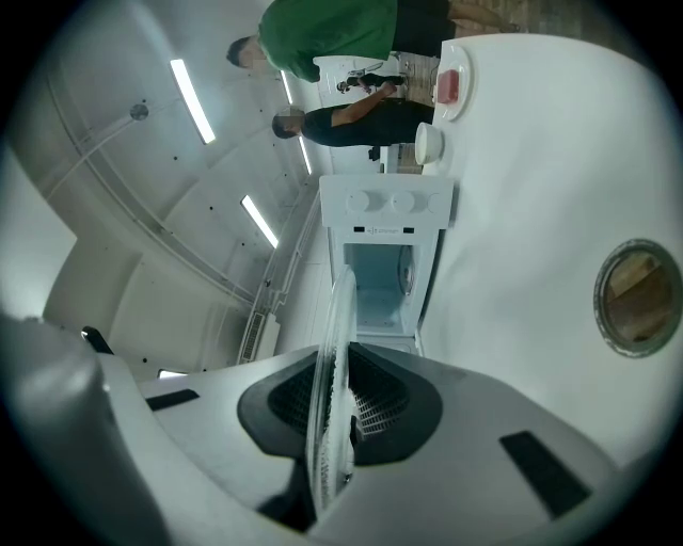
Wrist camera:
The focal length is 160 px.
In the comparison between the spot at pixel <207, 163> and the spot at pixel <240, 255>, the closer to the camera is the spot at pixel <207, 163>.
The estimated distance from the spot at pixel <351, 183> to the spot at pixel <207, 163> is three hundred thirty centimetres.
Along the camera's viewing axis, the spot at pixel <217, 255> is two hundred forty-six centimetres out.
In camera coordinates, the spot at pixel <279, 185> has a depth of four hundred fourteen centimetres.
